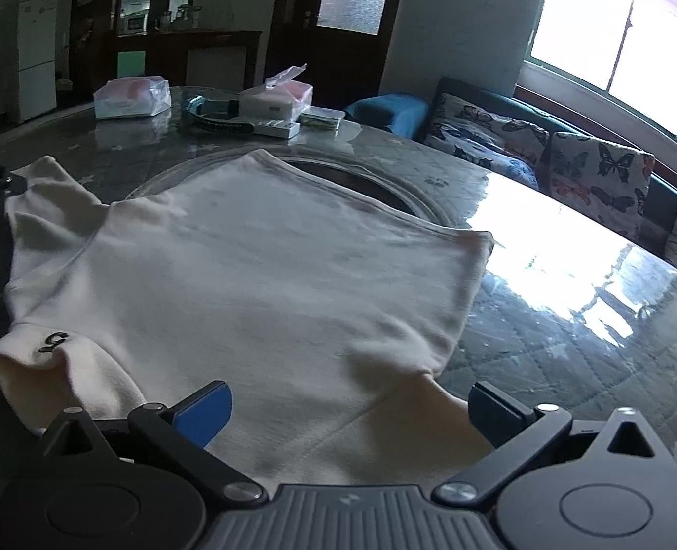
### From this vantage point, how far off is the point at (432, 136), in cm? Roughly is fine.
166 cm

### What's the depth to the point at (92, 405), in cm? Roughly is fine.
13 cm

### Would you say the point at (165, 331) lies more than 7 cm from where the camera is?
yes

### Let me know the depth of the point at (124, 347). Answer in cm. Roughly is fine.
17 cm

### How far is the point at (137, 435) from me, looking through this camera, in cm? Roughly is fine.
7 cm

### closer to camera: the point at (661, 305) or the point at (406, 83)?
the point at (661, 305)

